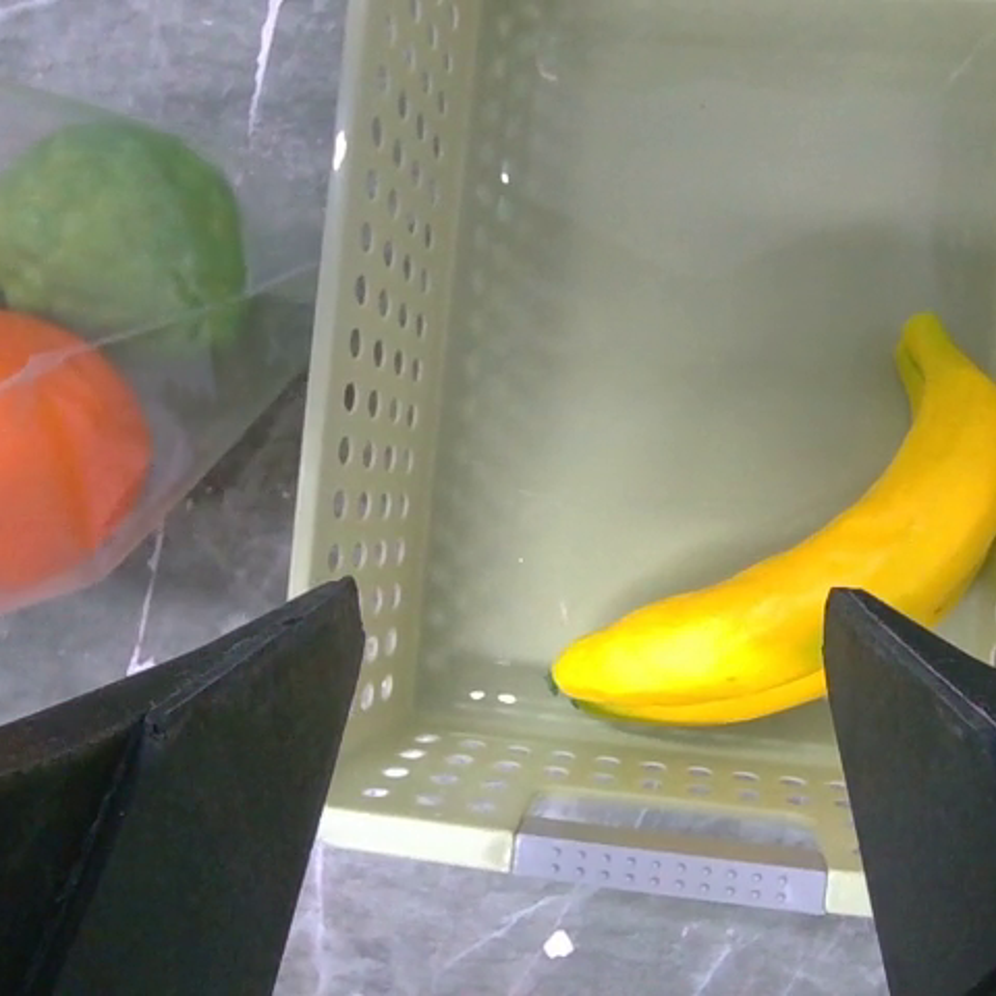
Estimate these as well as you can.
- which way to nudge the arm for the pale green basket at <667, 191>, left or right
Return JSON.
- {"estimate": "right"}
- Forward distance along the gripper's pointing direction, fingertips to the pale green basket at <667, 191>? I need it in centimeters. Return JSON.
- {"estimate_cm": 20.0}
